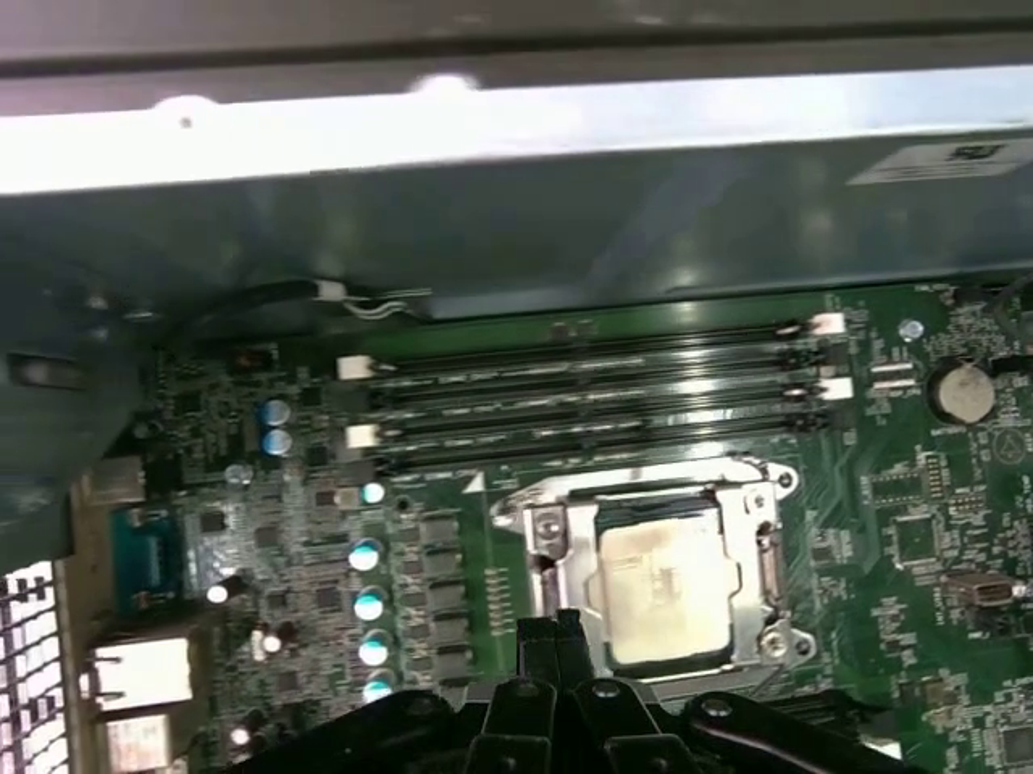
* **the coin battery at (962, 387) measured width:** 2.2 centimeters
* **the motherboard at (904, 532) camera range:** 21.8 centimeters
